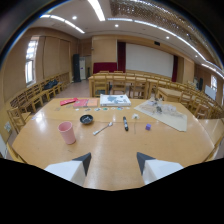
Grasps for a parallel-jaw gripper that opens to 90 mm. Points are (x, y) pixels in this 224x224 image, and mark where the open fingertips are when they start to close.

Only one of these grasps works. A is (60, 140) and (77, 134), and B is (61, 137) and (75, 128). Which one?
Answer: B

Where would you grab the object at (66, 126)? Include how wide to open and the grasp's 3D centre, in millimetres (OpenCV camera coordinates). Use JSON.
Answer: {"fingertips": [[58, 133], [74, 127]], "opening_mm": 90, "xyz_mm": [-231, 91, 394]}

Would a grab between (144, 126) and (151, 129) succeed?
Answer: Yes

